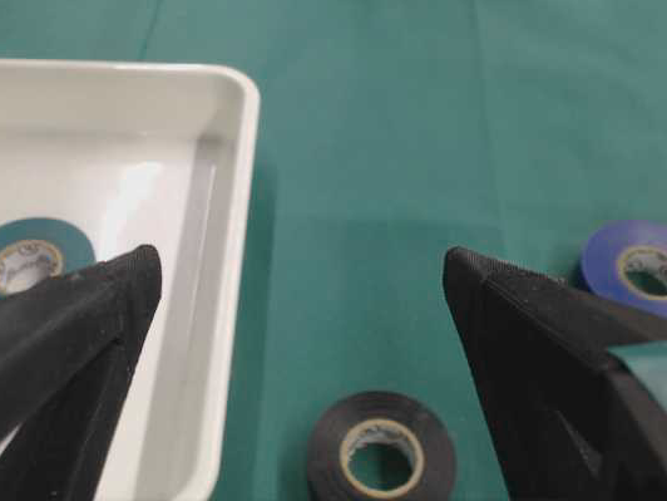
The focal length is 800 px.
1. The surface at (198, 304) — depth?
0.429 metres.
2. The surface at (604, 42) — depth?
0.599 metres.
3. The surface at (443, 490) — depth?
0.357 metres.
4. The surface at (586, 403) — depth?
0.100 metres.
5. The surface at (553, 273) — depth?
0.459 metres.
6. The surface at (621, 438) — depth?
0.091 metres.
